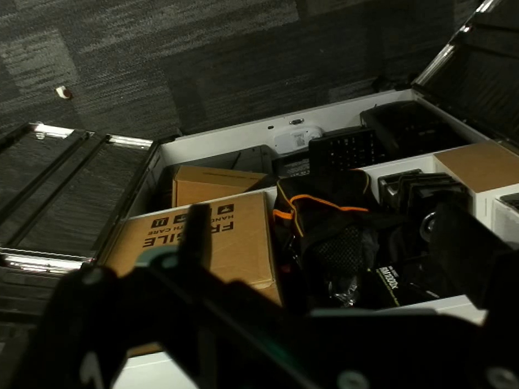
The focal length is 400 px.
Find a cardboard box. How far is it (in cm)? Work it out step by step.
Position in the image: (202, 185)
Edge pixels: (173, 187), (250, 172)
Size in the image = √((250 − 173)² + (187 − 172)²) = 78 px
Actual size ≈ 19.8 cm
Depth = focal length × actual size ÷ size in the image = 400 × 19.8 ÷ 78 = 101.5 cm
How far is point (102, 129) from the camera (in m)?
1.353
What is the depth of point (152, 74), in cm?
127.5
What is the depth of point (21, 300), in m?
0.630
